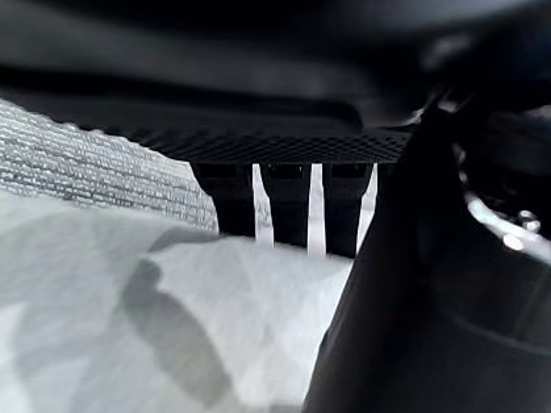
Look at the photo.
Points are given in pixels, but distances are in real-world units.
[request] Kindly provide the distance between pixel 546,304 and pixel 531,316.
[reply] ~0.3 centimetres.
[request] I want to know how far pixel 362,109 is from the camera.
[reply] ~6.5 centimetres.
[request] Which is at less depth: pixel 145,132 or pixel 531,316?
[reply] Pixel 531,316.
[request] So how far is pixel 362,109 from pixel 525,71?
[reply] ~2.5 centimetres.
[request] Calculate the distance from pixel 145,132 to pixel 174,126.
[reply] ~0.7 centimetres.
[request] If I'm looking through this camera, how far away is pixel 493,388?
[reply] ~6.5 centimetres.
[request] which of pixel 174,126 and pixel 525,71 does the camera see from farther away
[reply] Pixel 174,126.
